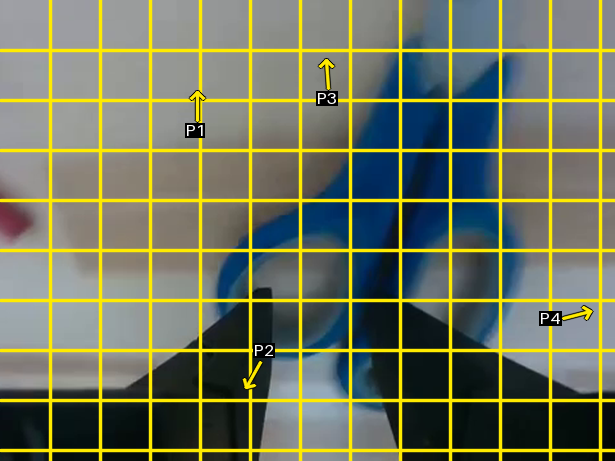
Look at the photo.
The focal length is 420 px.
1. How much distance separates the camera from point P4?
12.0 cm
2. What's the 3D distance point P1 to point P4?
12.1 cm
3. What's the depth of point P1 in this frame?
10.0 cm
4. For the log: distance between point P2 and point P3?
7.1 cm
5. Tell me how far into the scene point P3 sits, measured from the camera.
9.5 cm
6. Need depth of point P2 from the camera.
6.8 cm
